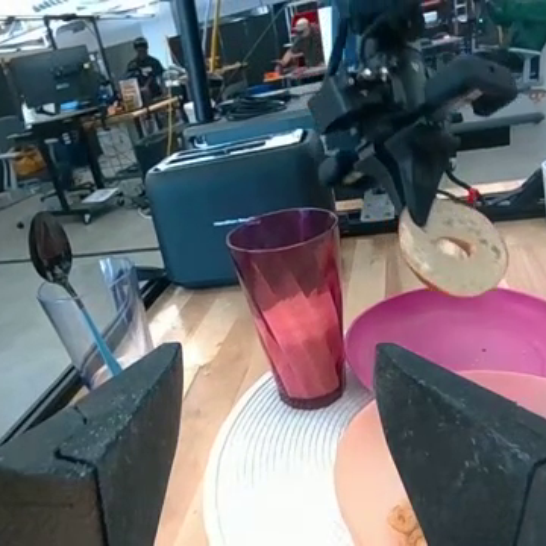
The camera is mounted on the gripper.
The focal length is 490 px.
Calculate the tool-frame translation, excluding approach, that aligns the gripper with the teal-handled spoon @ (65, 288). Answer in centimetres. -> left: 15.4 cm, then down: 9.5 cm
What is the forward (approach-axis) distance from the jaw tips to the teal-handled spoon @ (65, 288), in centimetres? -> about 29.0 cm
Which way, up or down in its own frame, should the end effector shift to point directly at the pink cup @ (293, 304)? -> down
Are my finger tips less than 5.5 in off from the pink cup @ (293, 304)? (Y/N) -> N
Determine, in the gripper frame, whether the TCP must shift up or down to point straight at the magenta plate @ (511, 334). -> down
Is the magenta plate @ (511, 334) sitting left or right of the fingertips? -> right
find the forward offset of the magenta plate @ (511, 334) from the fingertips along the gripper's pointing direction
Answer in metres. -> about 0.306 m
